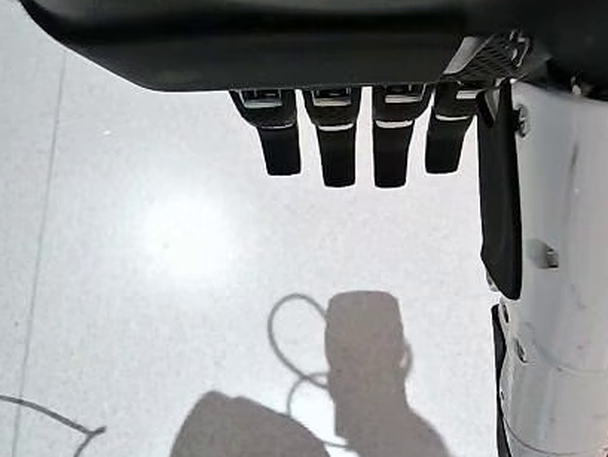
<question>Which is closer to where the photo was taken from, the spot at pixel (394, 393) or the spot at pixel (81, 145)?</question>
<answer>The spot at pixel (394, 393).</answer>
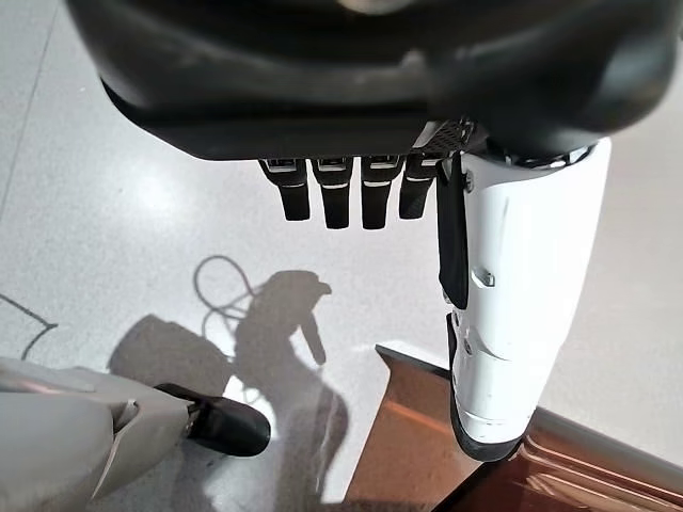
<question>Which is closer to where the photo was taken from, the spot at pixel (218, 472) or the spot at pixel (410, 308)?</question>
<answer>The spot at pixel (218, 472).</answer>
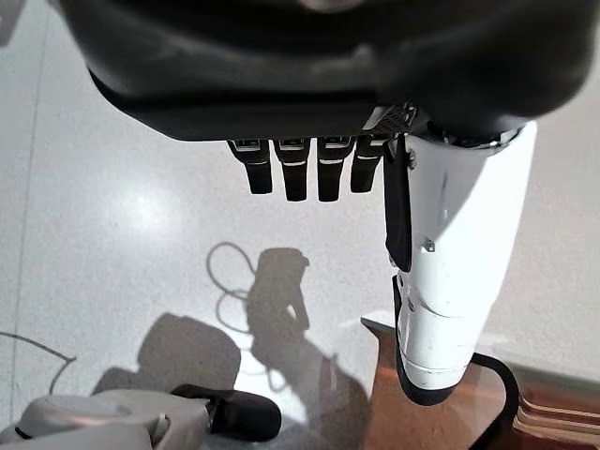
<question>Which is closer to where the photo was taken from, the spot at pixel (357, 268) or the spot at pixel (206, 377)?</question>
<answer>The spot at pixel (206, 377).</answer>
